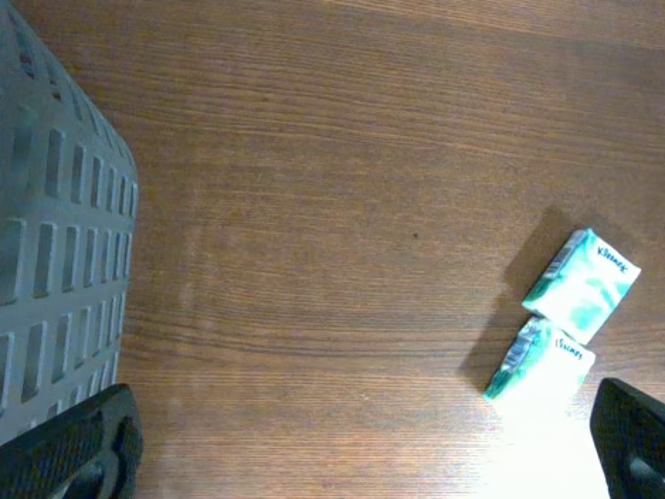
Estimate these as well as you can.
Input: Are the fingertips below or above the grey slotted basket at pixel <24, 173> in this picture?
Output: below
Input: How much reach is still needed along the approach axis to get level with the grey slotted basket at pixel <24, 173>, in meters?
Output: 0.072
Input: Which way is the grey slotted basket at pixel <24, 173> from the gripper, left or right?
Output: left
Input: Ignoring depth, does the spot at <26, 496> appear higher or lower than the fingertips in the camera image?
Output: lower
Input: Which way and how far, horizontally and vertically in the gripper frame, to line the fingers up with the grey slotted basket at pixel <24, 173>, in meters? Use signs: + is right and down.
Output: [-0.111, -0.028]
